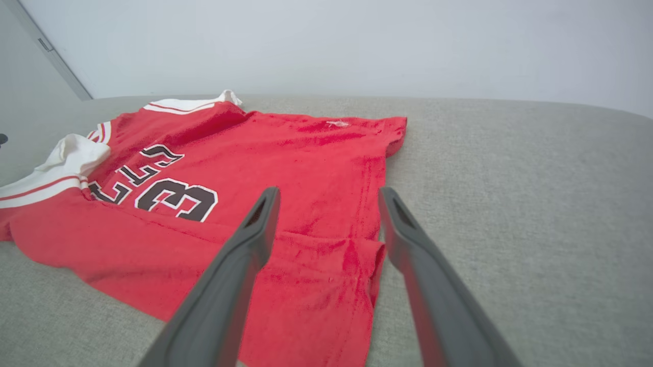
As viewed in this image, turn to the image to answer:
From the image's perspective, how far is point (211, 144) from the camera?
29.0cm

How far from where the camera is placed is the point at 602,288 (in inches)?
5.67

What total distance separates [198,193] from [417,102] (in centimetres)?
28.9

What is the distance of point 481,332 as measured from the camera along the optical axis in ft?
0.179

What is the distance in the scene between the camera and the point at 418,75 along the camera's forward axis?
1.598 ft

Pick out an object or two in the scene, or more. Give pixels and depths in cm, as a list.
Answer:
- narrow grey strip (65, 66): 72.4 cm

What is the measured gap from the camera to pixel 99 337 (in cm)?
15.7

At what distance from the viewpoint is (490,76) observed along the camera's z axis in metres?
0.453

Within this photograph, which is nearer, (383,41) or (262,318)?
(262,318)

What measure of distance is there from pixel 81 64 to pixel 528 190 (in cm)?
109.0

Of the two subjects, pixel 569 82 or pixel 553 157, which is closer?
pixel 553 157

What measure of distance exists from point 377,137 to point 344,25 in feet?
1.033

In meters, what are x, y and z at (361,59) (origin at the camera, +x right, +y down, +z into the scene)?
(0.072, -0.241, 0.494)

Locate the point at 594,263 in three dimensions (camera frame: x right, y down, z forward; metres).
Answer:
(0.176, 0.054, 0.155)

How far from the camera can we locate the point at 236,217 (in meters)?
0.207

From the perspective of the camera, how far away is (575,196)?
0.636 feet

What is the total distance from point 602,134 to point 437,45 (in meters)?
0.289
